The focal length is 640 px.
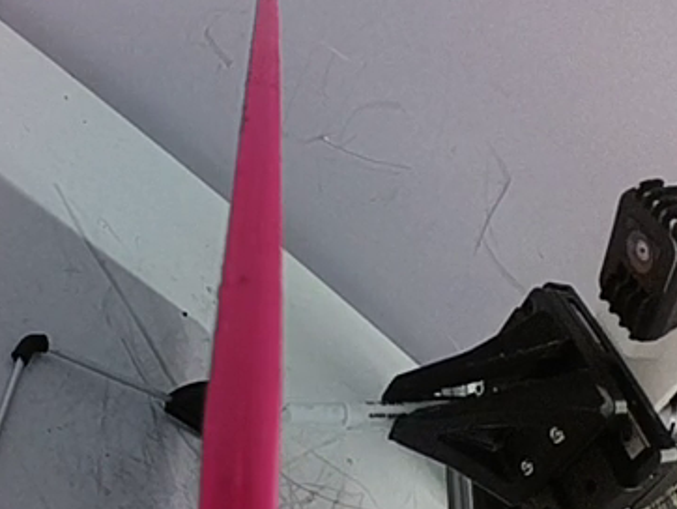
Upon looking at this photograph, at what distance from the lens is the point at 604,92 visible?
0.615 m

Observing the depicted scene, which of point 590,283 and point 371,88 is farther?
point 590,283

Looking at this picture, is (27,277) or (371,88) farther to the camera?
(371,88)

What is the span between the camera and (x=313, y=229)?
0.694 meters

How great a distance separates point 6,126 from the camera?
0.462 meters

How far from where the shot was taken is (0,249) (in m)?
0.370

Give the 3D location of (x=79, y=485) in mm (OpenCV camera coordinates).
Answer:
(-134, 122, 300)

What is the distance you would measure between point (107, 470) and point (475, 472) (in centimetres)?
20.1

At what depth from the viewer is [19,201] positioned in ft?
1.356

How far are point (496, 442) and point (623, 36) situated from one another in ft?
1.667

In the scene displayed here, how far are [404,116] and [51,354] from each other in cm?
42.7

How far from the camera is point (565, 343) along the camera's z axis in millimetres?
249

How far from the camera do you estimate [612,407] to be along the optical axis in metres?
0.227

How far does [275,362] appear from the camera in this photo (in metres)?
0.060

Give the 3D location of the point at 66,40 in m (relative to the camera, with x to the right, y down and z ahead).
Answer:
(-0.285, -0.237, 0.618)

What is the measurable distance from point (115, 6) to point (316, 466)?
493 mm

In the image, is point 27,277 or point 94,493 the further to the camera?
point 27,277
